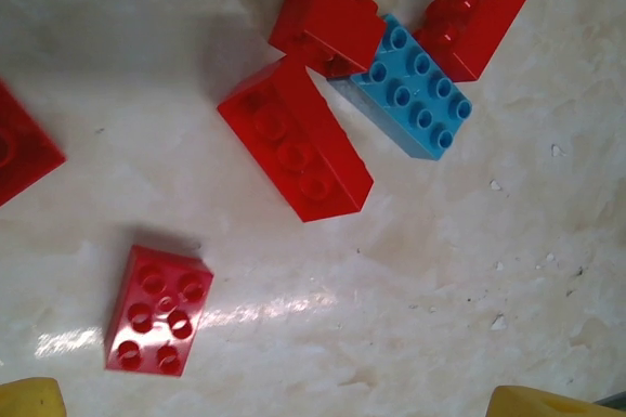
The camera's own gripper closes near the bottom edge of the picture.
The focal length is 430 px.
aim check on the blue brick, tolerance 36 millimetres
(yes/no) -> no
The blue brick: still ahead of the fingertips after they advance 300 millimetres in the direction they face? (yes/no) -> no
